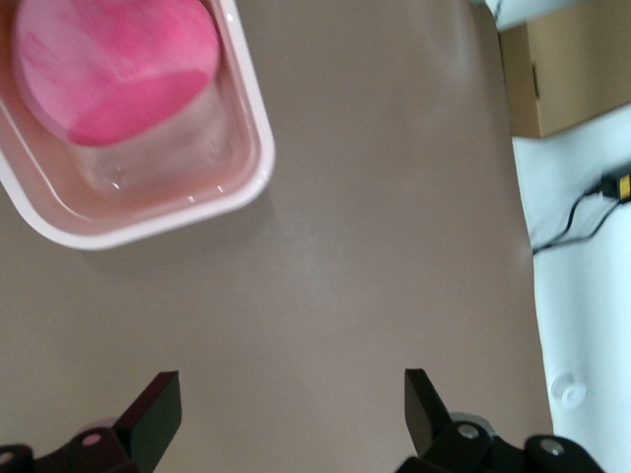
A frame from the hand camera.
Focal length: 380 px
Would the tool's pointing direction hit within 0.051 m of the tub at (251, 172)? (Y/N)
N
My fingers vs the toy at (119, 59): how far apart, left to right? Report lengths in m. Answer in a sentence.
Relative to the jaws, the side-to-side position of the toy at (119, 59) is 0.162 m to the left.
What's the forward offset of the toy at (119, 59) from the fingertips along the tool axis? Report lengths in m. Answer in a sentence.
Projected onto the approach axis, the distance from the fingertips to the toy at (119, 59) comes to 0.195 m.
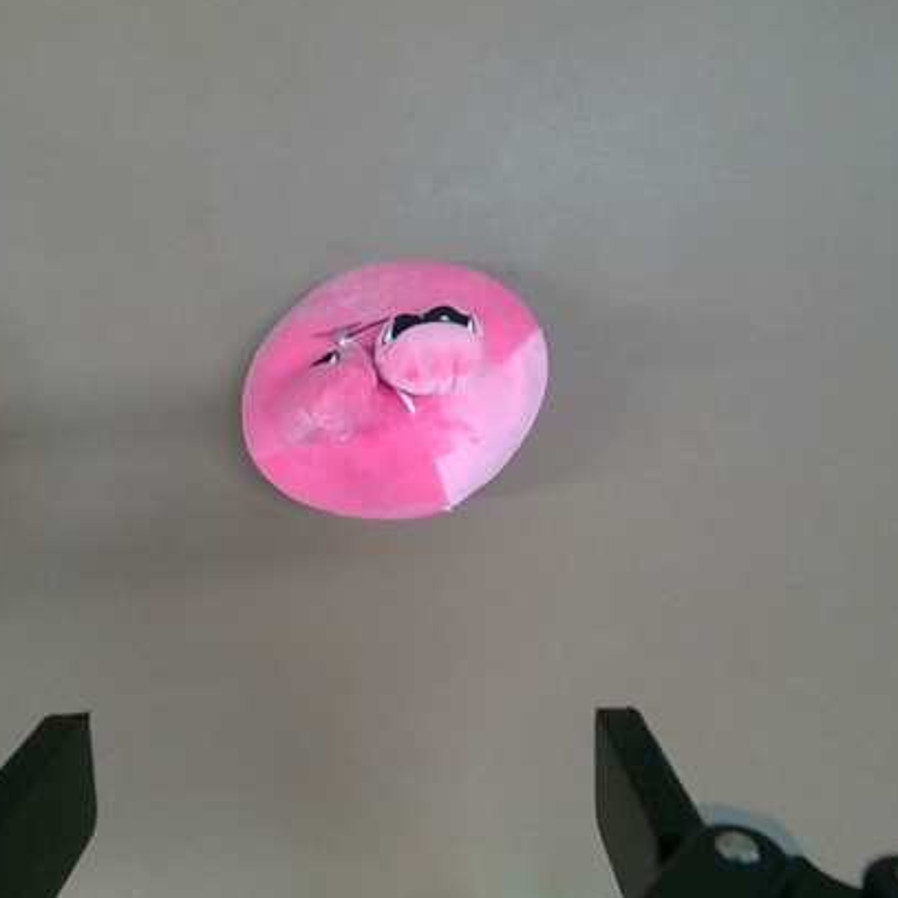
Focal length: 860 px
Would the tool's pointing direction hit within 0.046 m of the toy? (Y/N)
Y
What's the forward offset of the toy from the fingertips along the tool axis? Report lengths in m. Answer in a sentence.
Projected onto the approach axis, the distance from the fingertips to the toy comes to 0.288 m.
